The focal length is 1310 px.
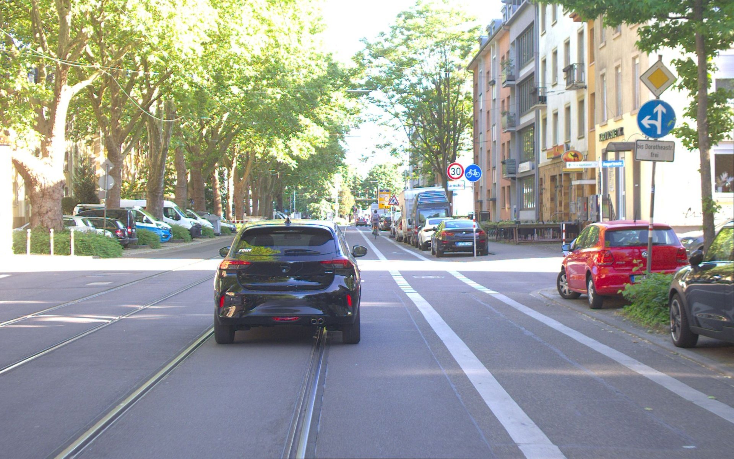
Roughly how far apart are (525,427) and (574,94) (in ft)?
183

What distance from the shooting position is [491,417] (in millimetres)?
10108

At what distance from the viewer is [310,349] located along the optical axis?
1498 cm

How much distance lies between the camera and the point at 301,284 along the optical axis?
47.3 feet

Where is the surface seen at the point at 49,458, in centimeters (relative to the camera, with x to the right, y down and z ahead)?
(-199, 146, 826)

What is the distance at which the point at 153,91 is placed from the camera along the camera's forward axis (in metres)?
74.2

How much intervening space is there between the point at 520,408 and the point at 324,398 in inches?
63.7

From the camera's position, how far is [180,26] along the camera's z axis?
45.6 metres

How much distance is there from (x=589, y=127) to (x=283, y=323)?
4768cm

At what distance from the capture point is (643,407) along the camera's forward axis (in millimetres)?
11057

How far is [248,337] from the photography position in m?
14.8

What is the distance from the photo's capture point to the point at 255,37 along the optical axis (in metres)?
49.8

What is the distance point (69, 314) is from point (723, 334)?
1068 centimetres

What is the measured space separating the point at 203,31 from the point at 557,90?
90.8 ft

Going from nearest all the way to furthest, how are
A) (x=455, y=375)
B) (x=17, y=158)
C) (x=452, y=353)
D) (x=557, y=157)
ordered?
(x=455, y=375)
(x=452, y=353)
(x=17, y=158)
(x=557, y=157)

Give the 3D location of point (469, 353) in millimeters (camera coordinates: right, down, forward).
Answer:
(1182, 1440, 14796)

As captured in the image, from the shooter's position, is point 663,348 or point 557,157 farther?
point 557,157

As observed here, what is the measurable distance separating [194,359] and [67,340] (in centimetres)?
297

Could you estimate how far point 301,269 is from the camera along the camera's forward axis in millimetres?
14160

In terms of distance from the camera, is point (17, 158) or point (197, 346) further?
point (17, 158)

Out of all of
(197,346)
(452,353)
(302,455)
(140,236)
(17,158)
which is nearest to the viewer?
(302,455)

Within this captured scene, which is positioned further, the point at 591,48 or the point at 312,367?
the point at 591,48

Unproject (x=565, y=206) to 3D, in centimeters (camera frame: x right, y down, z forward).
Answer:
(1037, -93, 6771)
